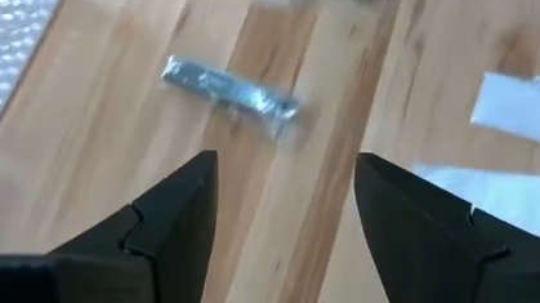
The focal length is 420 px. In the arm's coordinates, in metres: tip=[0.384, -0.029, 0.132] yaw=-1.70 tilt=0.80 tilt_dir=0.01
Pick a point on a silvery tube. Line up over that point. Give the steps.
Silvery tube: at (228, 90)
Spot straight below the gripper: (305, 238)
Error right in the picture: about -0.037 m
Error up in the picture: about 0.079 m
Picture right, in the arm's axes = (cos(yaw), sin(yaw)) = (cos(-1.70), sin(-1.70)) = (-0.129, -0.992)
Picture up, in the arm's axes = (-sin(yaw), cos(yaw)) = (0.992, -0.129)
Move = error right * picture right + error up * picture up = -0.037 * (-0.129, -0.992) + 0.079 * (0.992, -0.129) = (0.083, 0.027) m
New position = tip + move = (0.384, -0.029) + (0.083, 0.027) = (0.467, -0.002) m
Length of the move = sqrt(0.083^2 + 0.027^2) = 0.087 m
Lined up already (within 0.02 m)? 0.087 >= 0.02, so no
